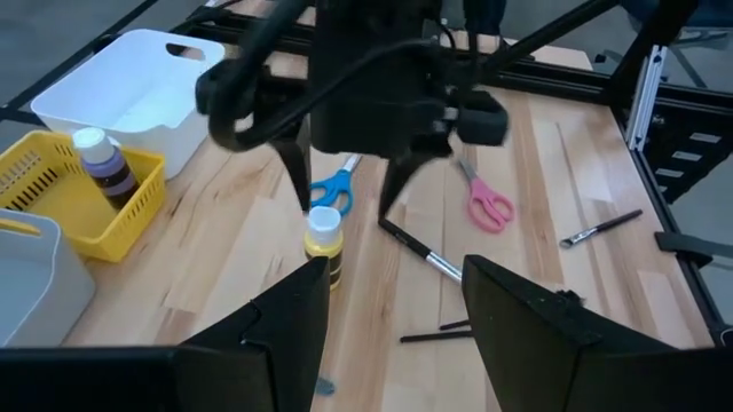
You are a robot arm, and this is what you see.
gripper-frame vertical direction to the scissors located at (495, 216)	Down.
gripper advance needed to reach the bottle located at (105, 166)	24 cm.
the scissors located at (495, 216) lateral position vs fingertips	Right by 14 cm.
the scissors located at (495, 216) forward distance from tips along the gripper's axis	32 cm.
